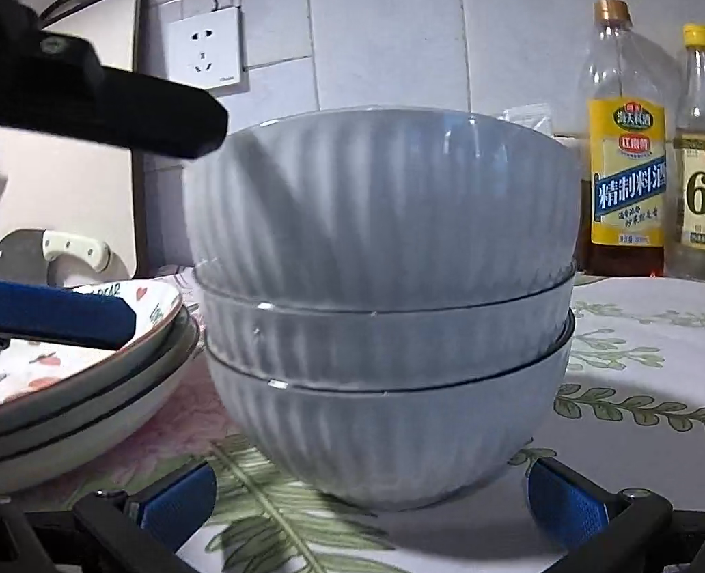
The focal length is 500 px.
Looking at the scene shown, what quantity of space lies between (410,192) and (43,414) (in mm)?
147

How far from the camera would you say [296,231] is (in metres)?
0.108

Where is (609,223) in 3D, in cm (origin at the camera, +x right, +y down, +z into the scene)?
(22.3, -6.0, 40.6)

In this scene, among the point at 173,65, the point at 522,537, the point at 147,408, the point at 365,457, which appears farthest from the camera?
the point at 173,65

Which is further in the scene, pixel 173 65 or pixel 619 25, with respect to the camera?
pixel 173 65

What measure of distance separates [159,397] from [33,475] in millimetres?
66

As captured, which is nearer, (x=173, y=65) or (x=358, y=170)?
(x=358, y=170)

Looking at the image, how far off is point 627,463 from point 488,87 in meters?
0.383

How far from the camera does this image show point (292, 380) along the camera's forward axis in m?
0.122

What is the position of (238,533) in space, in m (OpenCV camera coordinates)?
(-0.041, 0.086, 0.162)

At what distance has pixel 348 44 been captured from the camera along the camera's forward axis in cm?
47.4

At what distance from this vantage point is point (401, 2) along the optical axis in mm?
449

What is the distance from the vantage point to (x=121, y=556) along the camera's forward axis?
6.4 cm

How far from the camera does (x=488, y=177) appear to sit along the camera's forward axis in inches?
4.09

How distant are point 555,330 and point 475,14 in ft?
1.375

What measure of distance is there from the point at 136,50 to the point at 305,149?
0.517 meters

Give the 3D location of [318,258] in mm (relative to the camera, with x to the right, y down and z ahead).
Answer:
(-7, -6, 109)

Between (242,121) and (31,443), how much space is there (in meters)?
0.439

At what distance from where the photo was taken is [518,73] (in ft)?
1.456

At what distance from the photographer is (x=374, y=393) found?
11.7cm

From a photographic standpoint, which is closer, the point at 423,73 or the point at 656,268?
the point at 656,268

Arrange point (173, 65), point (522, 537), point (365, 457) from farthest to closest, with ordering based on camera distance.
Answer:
point (173, 65), point (522, 537), point (365, 457)

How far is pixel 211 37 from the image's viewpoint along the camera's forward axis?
0.494 meters
